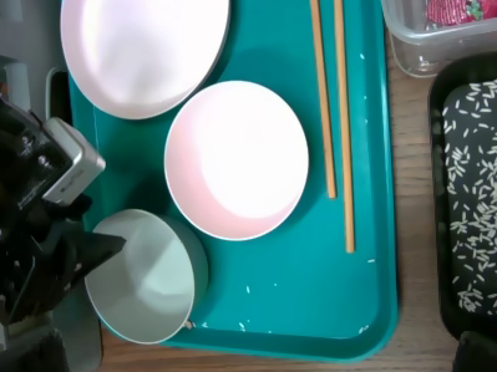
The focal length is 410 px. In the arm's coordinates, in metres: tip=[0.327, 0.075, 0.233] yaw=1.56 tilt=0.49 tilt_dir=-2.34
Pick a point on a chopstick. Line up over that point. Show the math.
Chopstick: at (329, 183)
Going straight down, the gripper lands at: (371, 222)
Error right in the image ≈ -0.033 m
Error up in the image ≈ 0.031 m
Image right, in the arm's axes = (cos(yaw), sin(yaw)) = (cos(1.56), sin(1.56)) = (0.011, 1.000)
Image up, in the arm's axes = (-sin(yaw), cos(yaw)) = (-1.000, 0.011)
Move = error right × image right + error up × image up = -0.033 × (0.011, 1.000) + 0.031 × (-1.000, 0.011) = (-0.031, -0.033) m
New position = tip + move = (0.327, 0.075) + (-0.031, -0.033) = (0.296, 0.042) m
Distance to move = √((-0.031)² + (-0.033)²) = 0.045 m
Already lined up (within 0.02 m)? 0.045 ≥ 0.02, so no
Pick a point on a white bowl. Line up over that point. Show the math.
White bowl: at (143, 30)
Going straight down, the gripper lands at: (371, 222)
Error right in the image ≈ -0.211 m
Error up in the image ≈ 0.171 m
Image right, in the arm's axes = (cos(yaw), sin(yaw)) = (cos(1.56), sin(1.56)) = (0.011, 1.000)
Image up, in the arm's axes = (-sin(yaw), cos(yaw)) = (-1.000, 0.011)
Move = error right × image right + error up × image up = -0.211 × (0.011, 1.000) + 0.171 × (-1.000, 0.011) = (-0.173, -0.209) m
New position = tip + move = (0.327, 0.075) + (-0.173, -0.209) = (0.154, -0.134) m
Distance to move = √((-0.173)² + (-0.209)²) = 0.271 m
Already lined up (within 0.02 m)? 0.271 ≥ 0.02, so no
